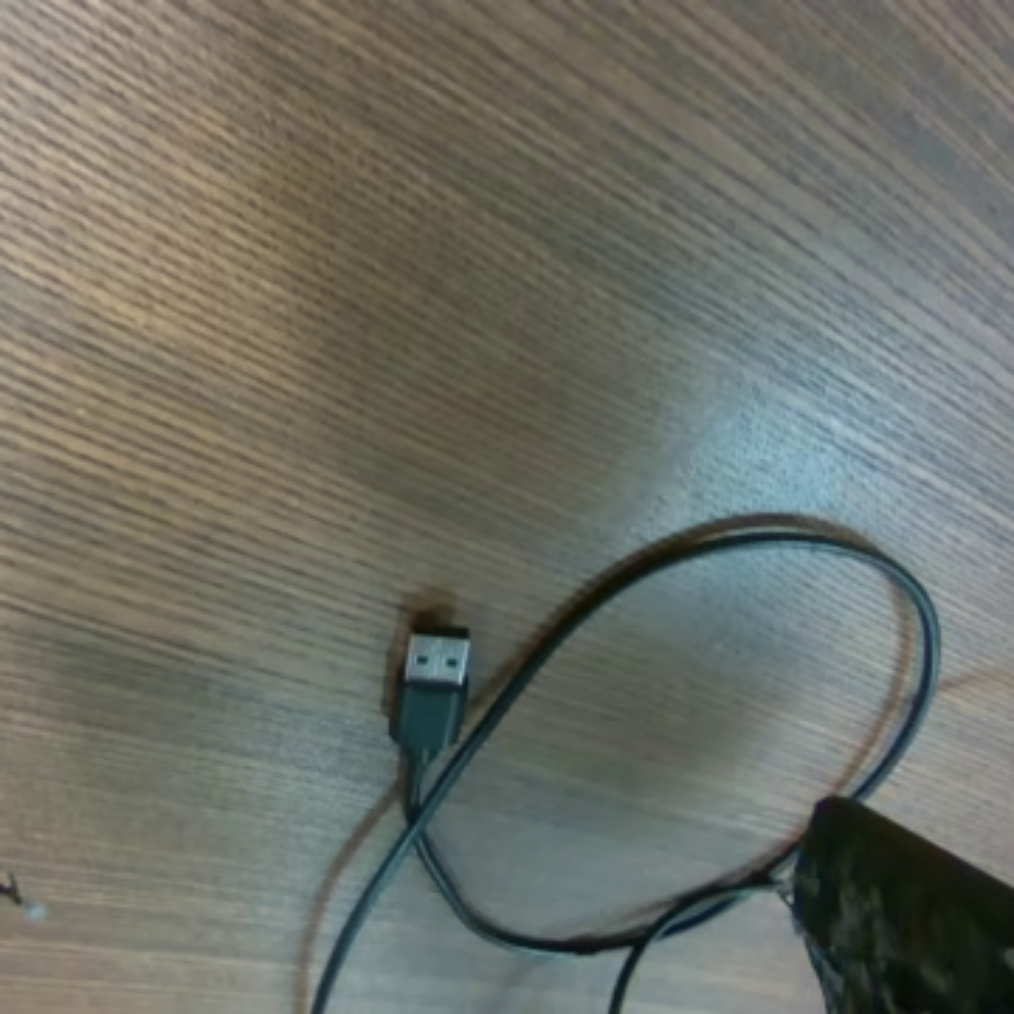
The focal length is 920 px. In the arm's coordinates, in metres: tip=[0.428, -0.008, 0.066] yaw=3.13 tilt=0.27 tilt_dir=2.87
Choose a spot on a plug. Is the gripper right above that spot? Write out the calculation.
Plug: pixel (435, 674)
Spot straight below the gripper: (254, 483)
Error right in the picture ≈ 0.035 m
Error up in the picture ≈ -0.051 m
Picture right, in the arm's axes = (cos(yaw), sin(yaw)) = (cos(3.13), sin(3.13)) = (-1.000, 0.012)
Picture up, in the arm's axes = (-sin(yaw), cos(yaw)) = (-0.012, -1.000)
Move = error right × picture right + error up × picture up = 0.035 × (-1.000, 0.012) + (-0.051) × (-0.012, -1.000) = (-0.034, 0.051) m
New position = tip + move = (0.428, -0.008) + (-0.034, 0.051) = (0.394, 0.043) m
Distance to move = √((-0.034)² + 0.051²) = 0.061 m
Lined up (within 0.02 m)? 0.061 ≥ 0.02, so no
